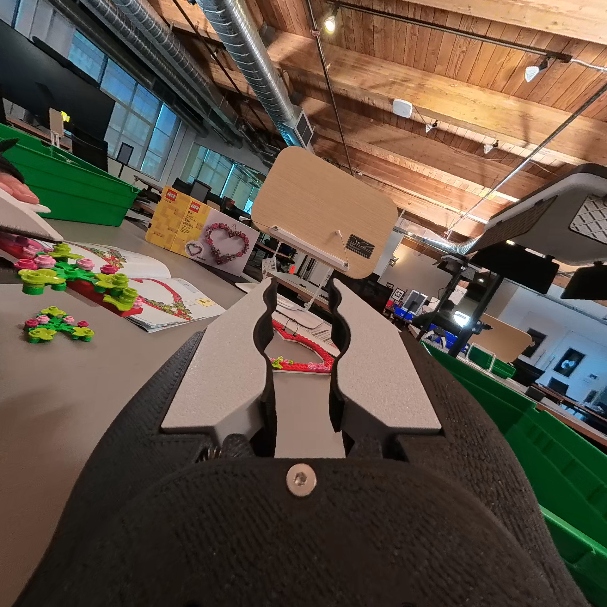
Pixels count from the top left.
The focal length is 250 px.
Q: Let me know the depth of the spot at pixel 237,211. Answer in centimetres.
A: 476.4 centimetres
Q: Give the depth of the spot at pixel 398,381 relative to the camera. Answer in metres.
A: 0.075 metres
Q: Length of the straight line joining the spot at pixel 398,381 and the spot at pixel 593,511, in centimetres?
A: 39.2 centimetres
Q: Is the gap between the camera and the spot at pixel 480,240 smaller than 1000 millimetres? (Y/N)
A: Y
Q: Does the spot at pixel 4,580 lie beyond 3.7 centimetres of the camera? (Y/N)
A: Y
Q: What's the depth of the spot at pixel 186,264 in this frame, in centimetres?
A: 59.2 centimetres
